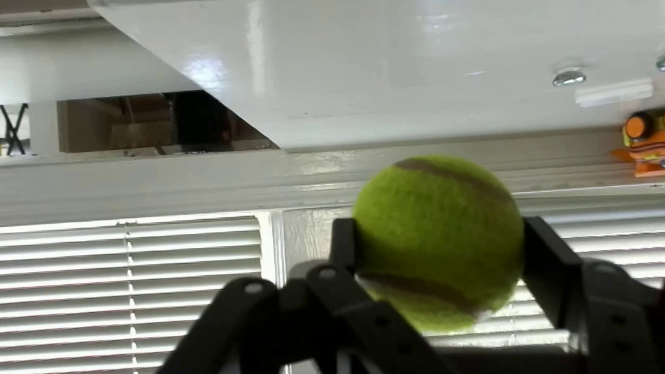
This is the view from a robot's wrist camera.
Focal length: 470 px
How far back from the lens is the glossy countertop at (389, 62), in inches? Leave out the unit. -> 9.9
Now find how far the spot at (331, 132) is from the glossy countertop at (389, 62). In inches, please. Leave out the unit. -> 8.7
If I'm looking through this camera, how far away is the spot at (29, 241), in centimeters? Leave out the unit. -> 64.5
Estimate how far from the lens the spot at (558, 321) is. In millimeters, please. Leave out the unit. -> 134
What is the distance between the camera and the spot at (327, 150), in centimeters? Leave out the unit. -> 59.2
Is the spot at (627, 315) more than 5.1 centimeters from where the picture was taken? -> yep
